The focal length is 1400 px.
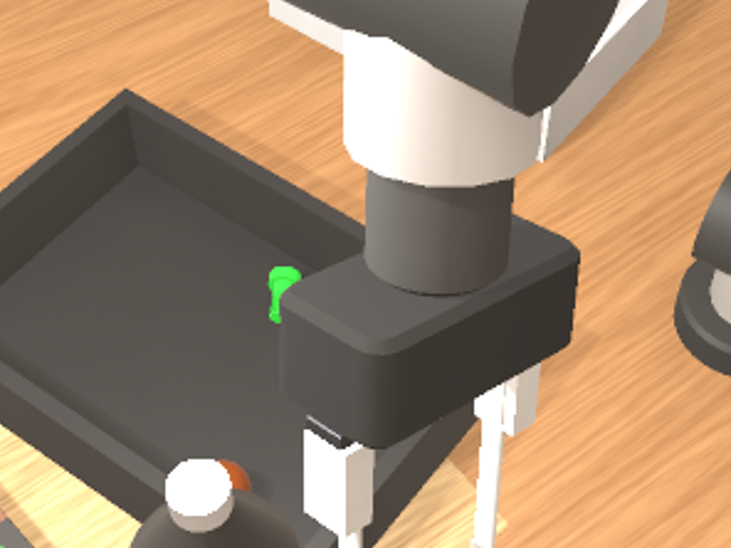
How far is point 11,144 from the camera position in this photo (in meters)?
1.204

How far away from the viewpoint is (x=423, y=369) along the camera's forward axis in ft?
1.466

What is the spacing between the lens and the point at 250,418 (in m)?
1.031

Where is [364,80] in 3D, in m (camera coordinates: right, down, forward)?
(0.000, -0.058, 0.424)

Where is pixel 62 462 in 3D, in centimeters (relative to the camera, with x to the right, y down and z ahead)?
(-21.4, 13.4, 100.0)

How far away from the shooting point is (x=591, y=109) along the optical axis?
122.9 cm

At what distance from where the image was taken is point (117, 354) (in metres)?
1.067

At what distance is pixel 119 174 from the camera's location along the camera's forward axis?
45.98 inches

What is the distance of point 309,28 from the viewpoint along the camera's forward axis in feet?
4.190

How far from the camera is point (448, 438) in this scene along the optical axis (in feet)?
3.253

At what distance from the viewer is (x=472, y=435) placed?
3.365ft

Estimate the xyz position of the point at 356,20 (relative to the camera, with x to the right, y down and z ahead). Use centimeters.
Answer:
(-0.2, -7.4, 41.2)
